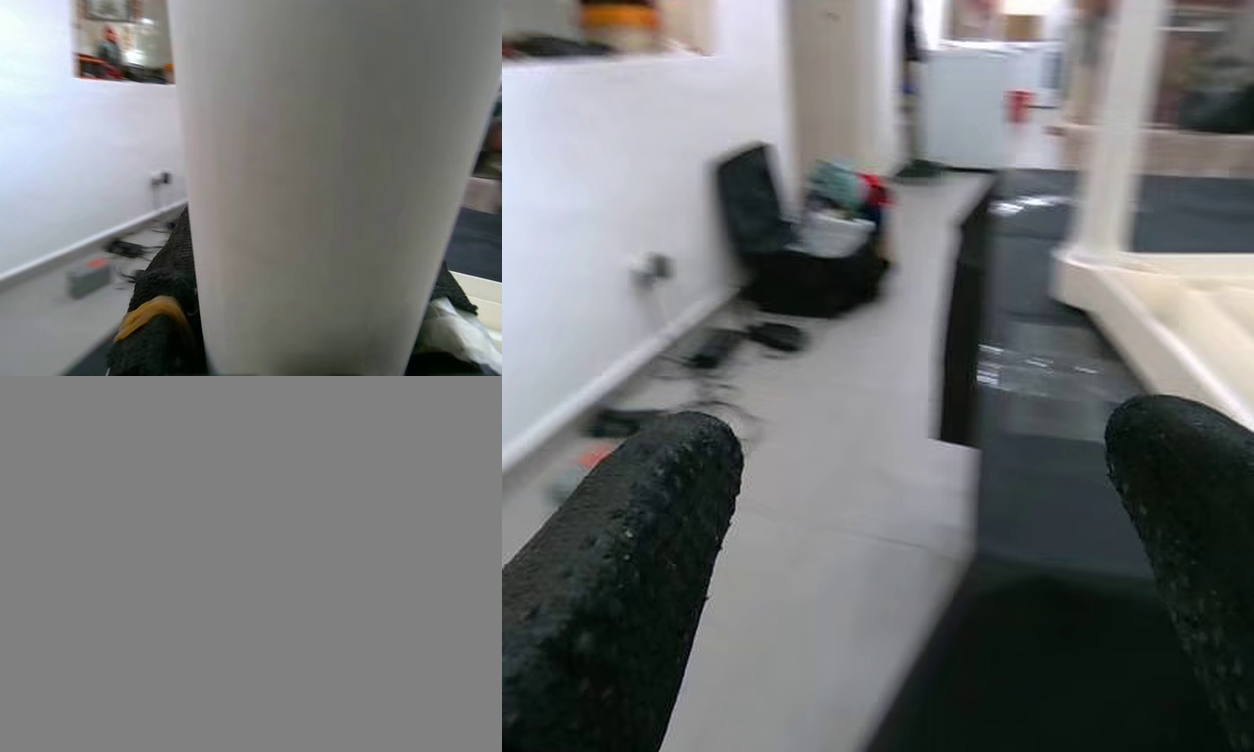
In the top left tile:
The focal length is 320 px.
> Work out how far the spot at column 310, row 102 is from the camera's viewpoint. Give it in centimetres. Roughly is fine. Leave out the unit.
6
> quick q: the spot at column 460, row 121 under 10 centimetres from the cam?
Yes.
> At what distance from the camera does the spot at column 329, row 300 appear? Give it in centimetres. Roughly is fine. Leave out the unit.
5
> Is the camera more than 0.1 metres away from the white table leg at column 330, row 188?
No.
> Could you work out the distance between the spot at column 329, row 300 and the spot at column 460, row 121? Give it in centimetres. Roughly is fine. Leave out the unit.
4
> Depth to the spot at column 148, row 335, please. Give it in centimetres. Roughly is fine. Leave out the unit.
6
